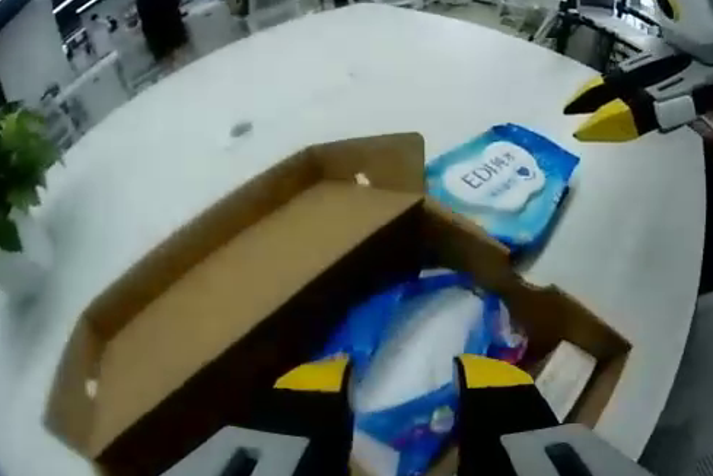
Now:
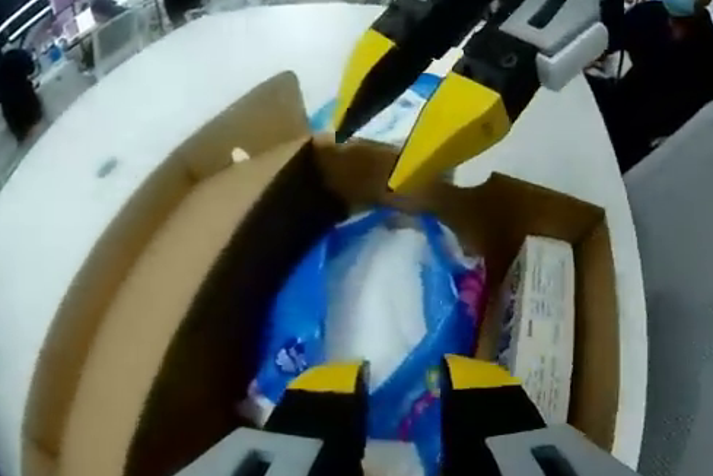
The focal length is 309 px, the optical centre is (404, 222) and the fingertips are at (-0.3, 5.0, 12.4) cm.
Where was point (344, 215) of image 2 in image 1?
[432, 263]
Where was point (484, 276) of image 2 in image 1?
[521, 355]
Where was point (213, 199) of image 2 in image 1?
[330, 212]
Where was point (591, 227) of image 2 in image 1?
[615, 354]
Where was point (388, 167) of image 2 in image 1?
[478, 247]
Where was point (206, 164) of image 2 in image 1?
[333, 170]
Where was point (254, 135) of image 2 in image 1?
[378, 172]
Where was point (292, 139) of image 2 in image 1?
[407, 192]
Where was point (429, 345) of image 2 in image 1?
[446, 393]
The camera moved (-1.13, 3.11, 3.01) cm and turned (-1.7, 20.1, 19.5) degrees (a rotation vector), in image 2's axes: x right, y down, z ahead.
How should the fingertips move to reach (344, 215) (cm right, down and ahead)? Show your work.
Same point in image 1: (432, 263)
Lens distortion: small
With the camera's turn undone = (432, 263) rotated by (1.7, -20.1, -19.5) degrees = (335, 261)
Disparity in y = 261 - 215 = 46 px
Pixels from centre = 261 - 222 = 39 px
Depth = (focal length * move down - pixels from centre * move ahead) / disparity = (309 * 3.11 - 39 * 3.01) / 46 = (960.99 - 117.39) / 46 = 843.6 / 46 = 18.3 cm
Right of the camera = (x - centre x) * depth / focal length = (344 - 404) * 18.3 / 309 = -3.6 cm
Down from the camera = (y - centre y) * depth / focal length = (215 - 222) * 18.3 / 309 = -0.4 cm
Offset = (right, down, depth) - fingertips = (-3.6, -0.4, 18.3) - (-0.3, 5.0, 12.4) = (-3.3, -5.4, 5.9) cm
If I closed now, would that point be between the fingertips? no
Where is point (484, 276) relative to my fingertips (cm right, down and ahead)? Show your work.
Same point in image 1: (521, 355)
Lens distortion: too large to triangulate
Estimated depth ~ 16.8 cm
Right of the camera ~ 4.5 cm
Down from the camera ~ 3.0 cm
Offset = (right, down, depth) - fingertips = (4.5, 3.0, 16.8) - (-0.3, 5.0, 12.4) = (4.8, -2.0, 4.4) cm
If I closed now, would that point be between the fingertips? no
